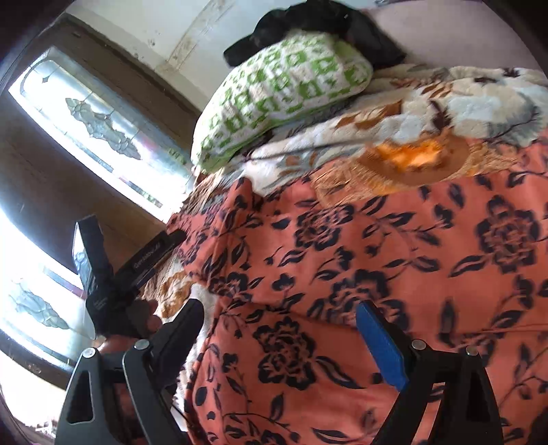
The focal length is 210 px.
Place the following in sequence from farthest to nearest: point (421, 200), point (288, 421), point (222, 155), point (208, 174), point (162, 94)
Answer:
point (162, 94), point (208, 174), point (222, 155), point (421, 200), point (288, 421)

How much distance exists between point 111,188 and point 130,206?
0.13 metres

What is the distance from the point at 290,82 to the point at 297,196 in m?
0.26

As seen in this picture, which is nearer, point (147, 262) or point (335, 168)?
point (147, 262)

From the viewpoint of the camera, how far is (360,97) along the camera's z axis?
1.118ft

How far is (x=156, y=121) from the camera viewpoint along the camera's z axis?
792mm

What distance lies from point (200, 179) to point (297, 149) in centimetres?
39.8

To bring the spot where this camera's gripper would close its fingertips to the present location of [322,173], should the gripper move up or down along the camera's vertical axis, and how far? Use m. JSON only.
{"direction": "up", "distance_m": 0.126}

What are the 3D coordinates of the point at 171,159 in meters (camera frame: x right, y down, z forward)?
(-0.526, -0.403, 0.887)

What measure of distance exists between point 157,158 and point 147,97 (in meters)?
0.36

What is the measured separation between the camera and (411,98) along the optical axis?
0.761 feet

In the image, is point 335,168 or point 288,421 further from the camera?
point 335,168

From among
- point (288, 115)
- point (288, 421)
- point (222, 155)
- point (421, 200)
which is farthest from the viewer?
point (222, 155)

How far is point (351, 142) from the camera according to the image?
0.29 m

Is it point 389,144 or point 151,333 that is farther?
point 389,144

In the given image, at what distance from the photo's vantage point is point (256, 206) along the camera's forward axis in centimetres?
31.2

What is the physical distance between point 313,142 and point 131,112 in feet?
3.14

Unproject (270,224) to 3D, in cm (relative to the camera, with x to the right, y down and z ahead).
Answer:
(-1.0, -2.2, 26.4)

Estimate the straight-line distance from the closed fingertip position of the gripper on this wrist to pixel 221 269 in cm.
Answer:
15.0

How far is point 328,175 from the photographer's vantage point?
0.26 metres

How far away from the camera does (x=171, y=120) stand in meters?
0.85

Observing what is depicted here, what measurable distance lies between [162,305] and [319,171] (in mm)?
380

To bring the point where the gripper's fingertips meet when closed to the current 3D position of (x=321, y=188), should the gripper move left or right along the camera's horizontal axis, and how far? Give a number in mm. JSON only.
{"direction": "right", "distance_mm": 54}

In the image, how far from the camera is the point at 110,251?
69.4 centimetres

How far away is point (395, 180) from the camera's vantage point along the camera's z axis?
0.653 ft

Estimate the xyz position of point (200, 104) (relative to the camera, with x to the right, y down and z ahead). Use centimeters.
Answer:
(-42.4, -75.2, 92.6)

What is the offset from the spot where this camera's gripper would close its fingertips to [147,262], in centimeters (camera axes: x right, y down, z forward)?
(-14.0, -1.4, 6.4)
